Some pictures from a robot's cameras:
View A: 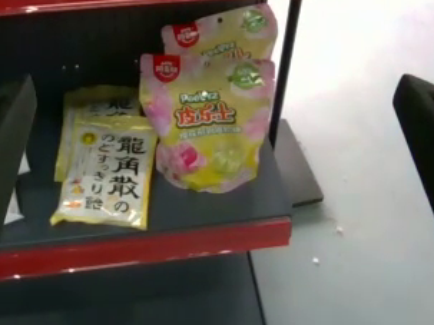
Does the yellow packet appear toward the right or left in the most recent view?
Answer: Left
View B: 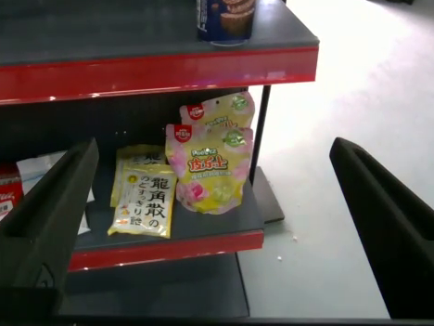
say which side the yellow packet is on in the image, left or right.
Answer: Left
